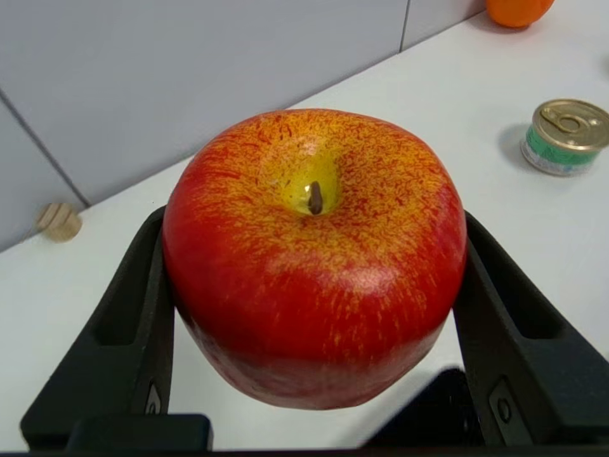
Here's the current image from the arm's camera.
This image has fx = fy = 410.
Answer this for the image: the spot at x=16, y=28 closer to the camera than the apple seen at x=313, y=254?
A: No B: Yes
=> A
Answer this for the image: the spot at x=63, y=249 closer to the camera than the spot at x=205, y=374?
A: No B: Yes
=> A
Answer this for the image: the spot at x=210, y=346 closer to the camera than the spot at x=143, y=61?
A: No B: Yes
=> B
How far is the spot at x=450, y=107 from me, looking through this camera?
A: 23.9 centimetres B: 164.2 centimetres C: 86.3 centimetres D: 45.4 centimetres
=> D
Work out how far the spot at x=304, y=21 is from the camera's viewpoint.
A: 26.2 centimetres B: 61.4 centimetres C: 93.8 centimetres D: 40.1 centimetres
=> D
Give me the direct distance from the apple seen at x=313, y=254 to the spot at x=63, y=249.
A: 17.4 centimetres B: 81.0 centimetres C: 37.6 centimetres
=> C
